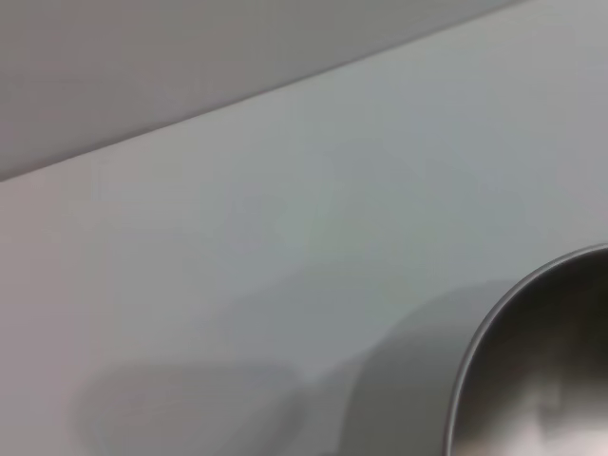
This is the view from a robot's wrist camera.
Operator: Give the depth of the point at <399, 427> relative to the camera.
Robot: 28.8 cm.
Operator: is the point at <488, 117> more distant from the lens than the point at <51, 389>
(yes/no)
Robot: Yes.
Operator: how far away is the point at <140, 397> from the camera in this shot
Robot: 29.2 cm.
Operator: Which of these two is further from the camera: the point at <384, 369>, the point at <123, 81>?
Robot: The point at <123, 81>.
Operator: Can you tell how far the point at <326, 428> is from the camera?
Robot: 28.7 cm.
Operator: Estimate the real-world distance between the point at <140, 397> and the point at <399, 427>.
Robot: 13.0 cm.
